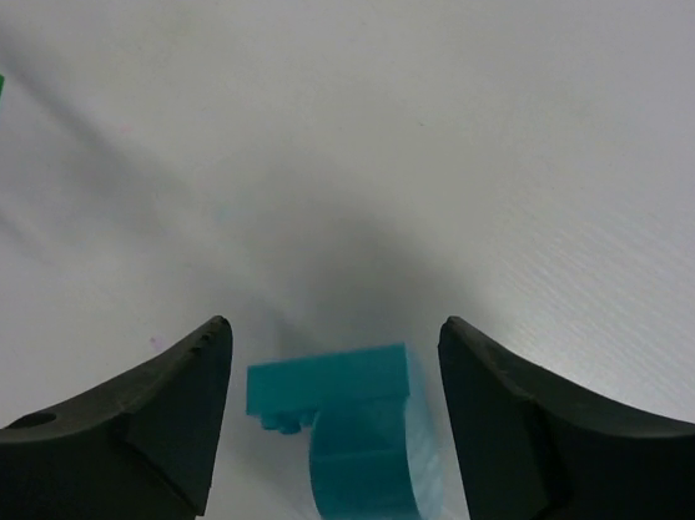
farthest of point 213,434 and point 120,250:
Point 120,250
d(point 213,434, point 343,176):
13 cm
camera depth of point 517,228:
21 cm
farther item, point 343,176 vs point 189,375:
Point 343,176
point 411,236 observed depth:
22 cm
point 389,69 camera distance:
23 cm
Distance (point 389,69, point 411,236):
8 cm
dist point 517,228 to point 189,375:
15 cm
